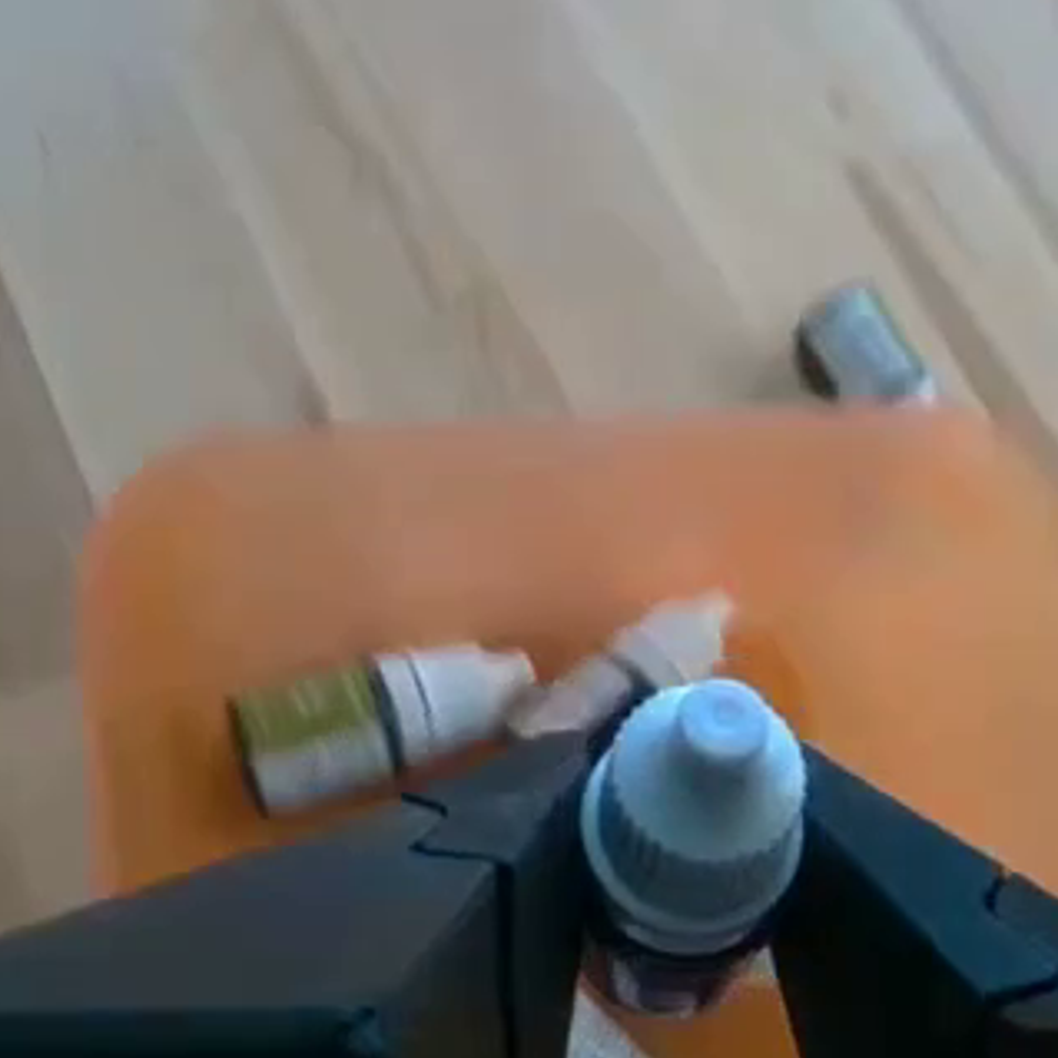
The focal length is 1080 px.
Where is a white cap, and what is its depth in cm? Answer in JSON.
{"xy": [452, 681], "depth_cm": 15.5}
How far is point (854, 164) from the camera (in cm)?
25.8
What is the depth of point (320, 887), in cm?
6.4
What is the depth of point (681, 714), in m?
0.078
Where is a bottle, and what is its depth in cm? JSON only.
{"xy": [698, 777], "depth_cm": 7.7}
